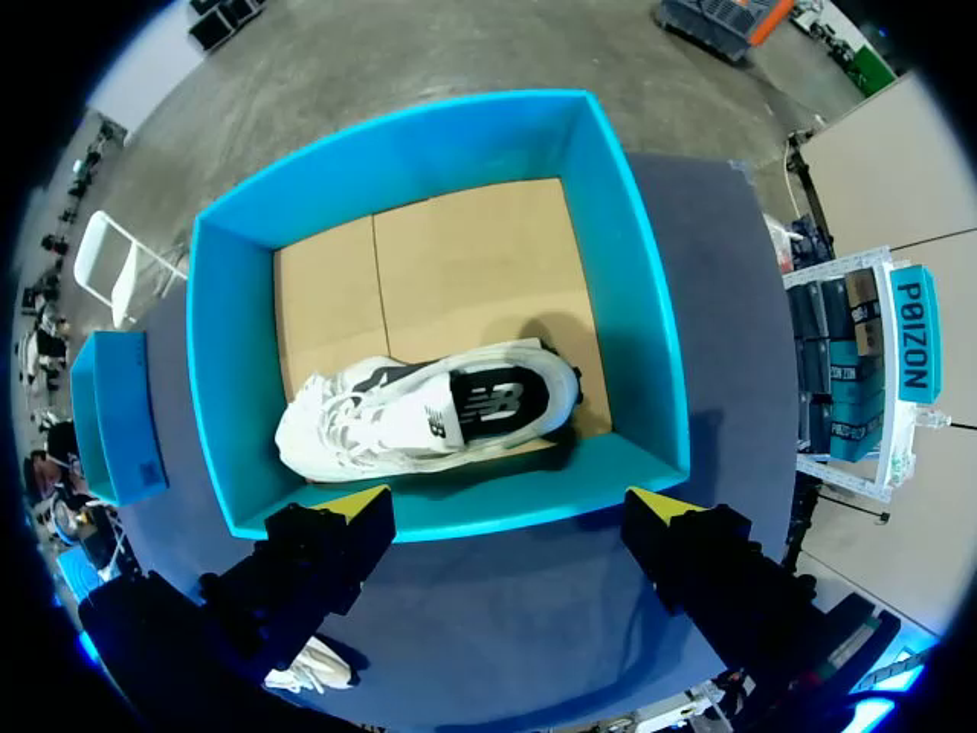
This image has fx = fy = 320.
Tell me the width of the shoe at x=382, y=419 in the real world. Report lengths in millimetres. 80 millimeters.
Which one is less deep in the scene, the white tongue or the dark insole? The white tongue.
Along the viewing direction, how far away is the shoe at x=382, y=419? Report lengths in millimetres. 229 millimeters.
